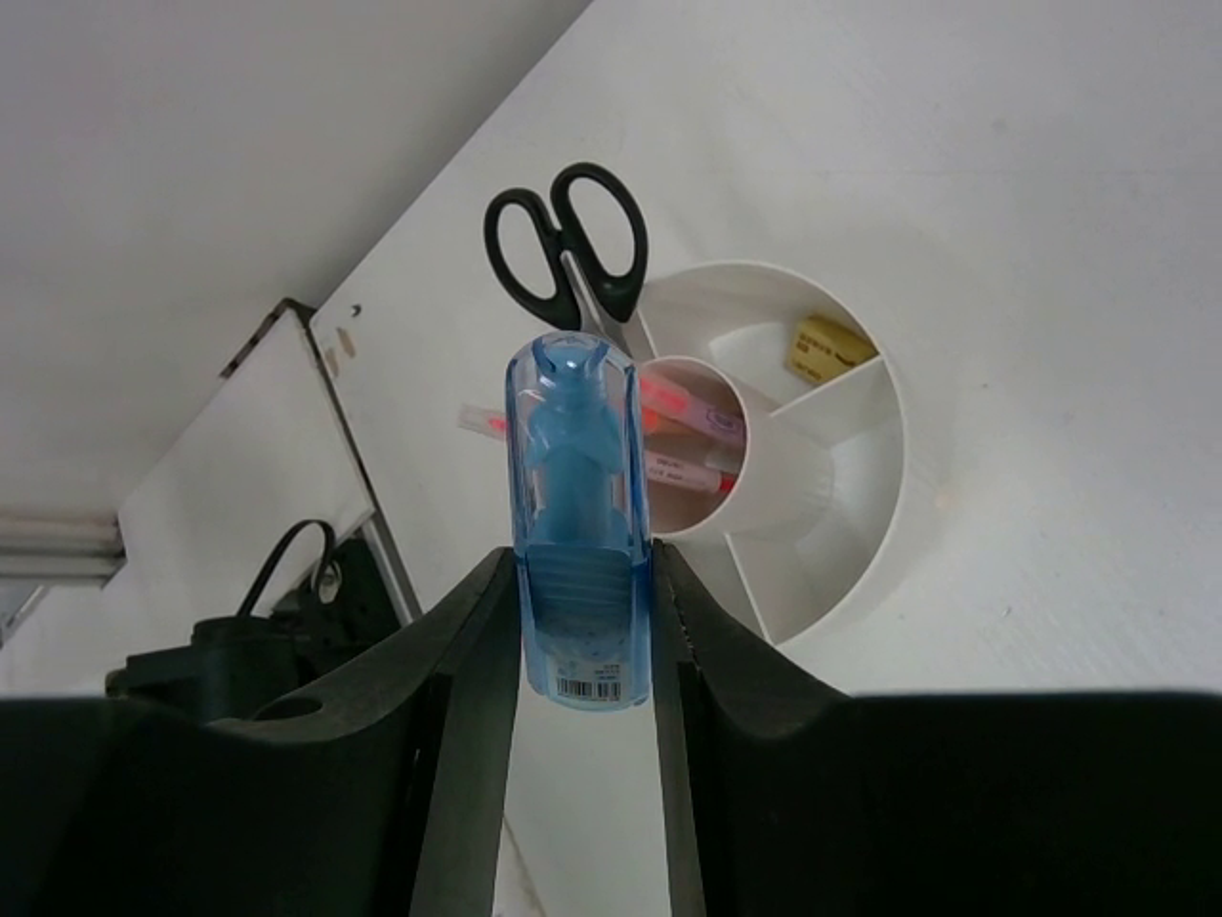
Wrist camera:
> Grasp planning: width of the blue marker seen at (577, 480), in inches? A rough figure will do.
Somewhere near 1 inch.
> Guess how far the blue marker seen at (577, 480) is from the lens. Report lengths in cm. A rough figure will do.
It's 12 centimeters away.
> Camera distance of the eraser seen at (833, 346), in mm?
It's 300 millimeters away.
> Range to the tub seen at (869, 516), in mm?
316 millimeters or so.
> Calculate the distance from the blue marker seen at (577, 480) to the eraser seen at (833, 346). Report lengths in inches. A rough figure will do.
They're about 8 inches apart.
